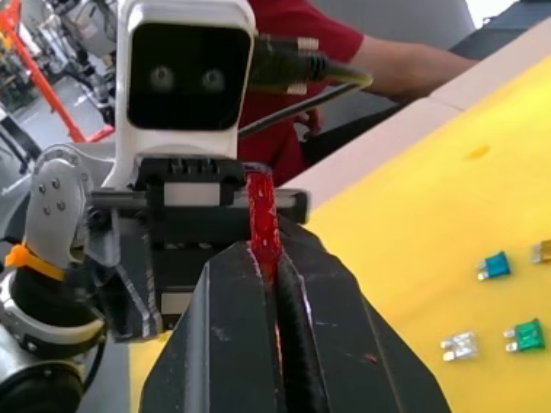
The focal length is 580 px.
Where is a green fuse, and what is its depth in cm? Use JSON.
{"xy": [525, 336], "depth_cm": 29.8}
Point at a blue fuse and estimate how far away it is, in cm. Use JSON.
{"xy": [496, 265], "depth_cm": 34.7}
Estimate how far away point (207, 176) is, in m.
0.19
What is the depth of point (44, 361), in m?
0.34
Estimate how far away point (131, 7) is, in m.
0.18
